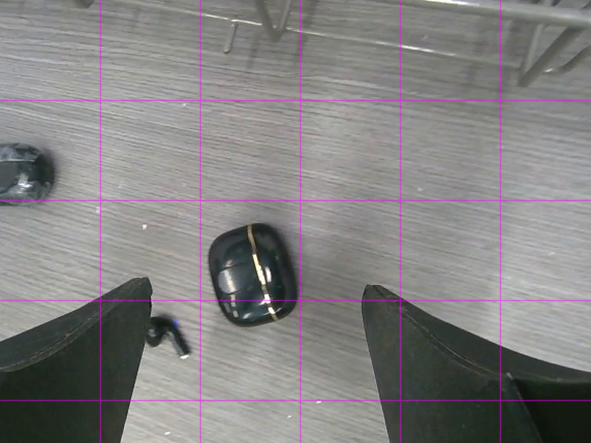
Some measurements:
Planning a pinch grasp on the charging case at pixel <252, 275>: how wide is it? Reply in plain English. Around 4.3 centimetres, I'd say.
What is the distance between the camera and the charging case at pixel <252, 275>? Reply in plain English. 20.7 centimetres or so.
